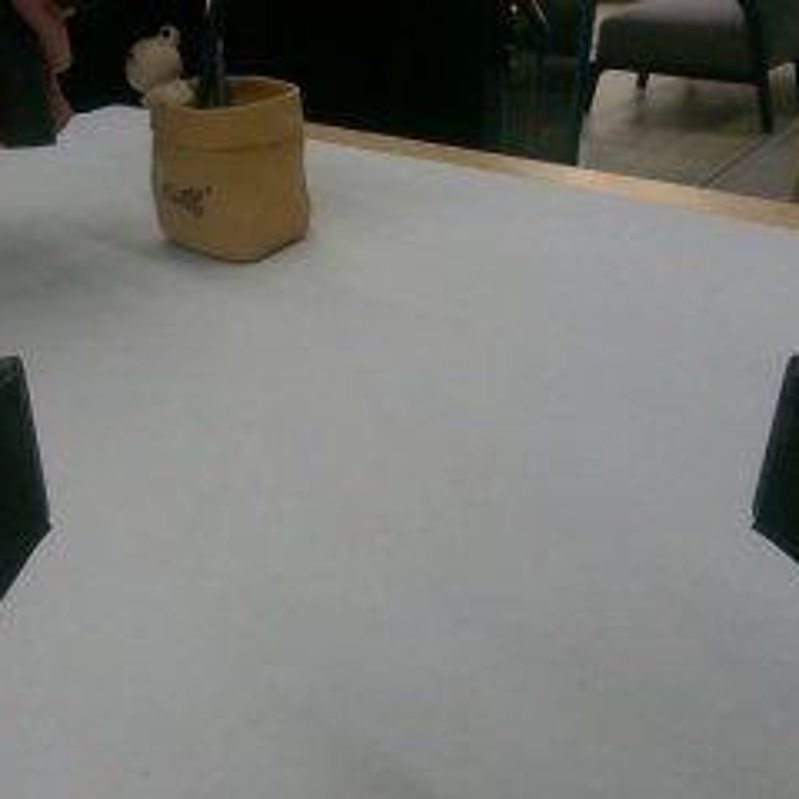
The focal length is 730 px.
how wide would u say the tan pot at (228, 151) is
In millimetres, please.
Approximately 77mm.
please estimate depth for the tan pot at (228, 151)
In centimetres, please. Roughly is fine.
Approximately 34cm.
